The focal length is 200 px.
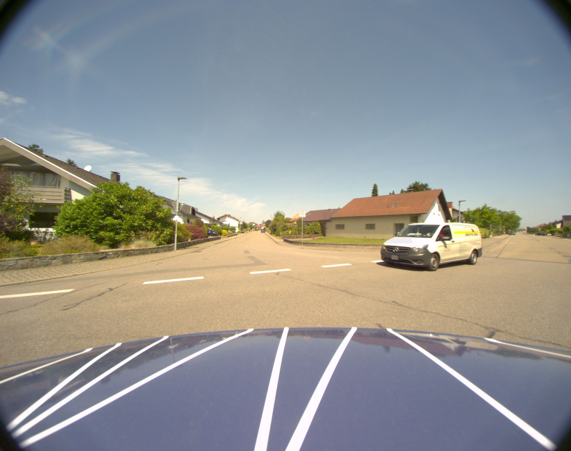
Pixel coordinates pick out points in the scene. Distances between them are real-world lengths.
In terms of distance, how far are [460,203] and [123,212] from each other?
30.4m

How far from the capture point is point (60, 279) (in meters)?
6.79

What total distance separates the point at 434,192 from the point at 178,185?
33.2 meters

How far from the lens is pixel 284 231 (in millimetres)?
39473

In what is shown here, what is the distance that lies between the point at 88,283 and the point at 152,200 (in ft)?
33.7

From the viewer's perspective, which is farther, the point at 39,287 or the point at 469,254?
the point at 469,254

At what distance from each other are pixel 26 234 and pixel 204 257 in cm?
1257

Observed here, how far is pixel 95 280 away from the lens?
6651 millimetres

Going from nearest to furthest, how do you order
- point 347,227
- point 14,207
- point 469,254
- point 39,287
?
point 39,287, point 469,254, point 14,207, point 347,227

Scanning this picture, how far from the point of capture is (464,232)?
8.42m

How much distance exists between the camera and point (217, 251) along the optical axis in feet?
49.5

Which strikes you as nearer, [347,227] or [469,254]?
[469,254]

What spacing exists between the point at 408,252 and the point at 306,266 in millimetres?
4087

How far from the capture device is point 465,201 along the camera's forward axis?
69.1 ft

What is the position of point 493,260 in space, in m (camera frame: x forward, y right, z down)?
(11.17, 11.51, 1.81)

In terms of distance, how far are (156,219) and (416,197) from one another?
33.2m

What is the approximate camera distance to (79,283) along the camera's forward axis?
622cm

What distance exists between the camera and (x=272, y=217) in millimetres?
64802

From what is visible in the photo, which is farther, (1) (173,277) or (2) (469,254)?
(2) (469,254)

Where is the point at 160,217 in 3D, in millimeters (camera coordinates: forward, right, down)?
(14593, -9207, -785)

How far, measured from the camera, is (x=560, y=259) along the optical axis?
11.7m

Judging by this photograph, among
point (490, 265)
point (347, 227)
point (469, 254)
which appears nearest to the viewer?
point (469, 254)

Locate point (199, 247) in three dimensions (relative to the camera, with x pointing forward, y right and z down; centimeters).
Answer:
(1757, -763, 171)
